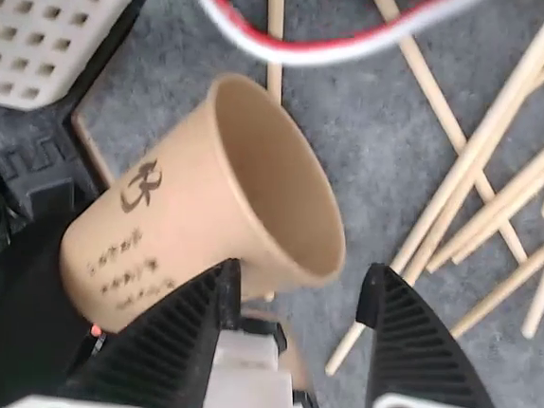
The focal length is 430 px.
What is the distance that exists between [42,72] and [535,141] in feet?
0.643

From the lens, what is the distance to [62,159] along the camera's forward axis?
0.176m

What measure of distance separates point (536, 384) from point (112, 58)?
0.281m

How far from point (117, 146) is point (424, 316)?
13.7 centimetres

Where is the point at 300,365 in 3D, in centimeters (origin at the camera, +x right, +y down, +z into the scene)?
(1.6, 9.0, 24.1)

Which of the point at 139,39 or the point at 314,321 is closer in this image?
the point at 139,39

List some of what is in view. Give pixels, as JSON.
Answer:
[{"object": "fallen cup", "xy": [198, 215]}]

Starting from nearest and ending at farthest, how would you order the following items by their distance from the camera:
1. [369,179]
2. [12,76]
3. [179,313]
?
[179,313] → [12,76] → [369,179]

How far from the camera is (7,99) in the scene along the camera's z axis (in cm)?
15.0

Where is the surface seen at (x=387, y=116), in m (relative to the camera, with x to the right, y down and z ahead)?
(0.047, -0.036, 0.179)

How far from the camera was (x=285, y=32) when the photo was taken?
0.536 ft

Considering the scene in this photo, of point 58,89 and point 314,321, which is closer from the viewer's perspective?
point 58,89

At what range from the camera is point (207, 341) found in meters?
0.103

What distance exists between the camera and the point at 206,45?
164 mm

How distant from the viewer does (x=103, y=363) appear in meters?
0.087

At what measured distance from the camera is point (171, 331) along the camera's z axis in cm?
9.8

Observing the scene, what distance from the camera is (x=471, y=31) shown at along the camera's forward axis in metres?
0.166

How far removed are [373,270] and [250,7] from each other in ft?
0.342
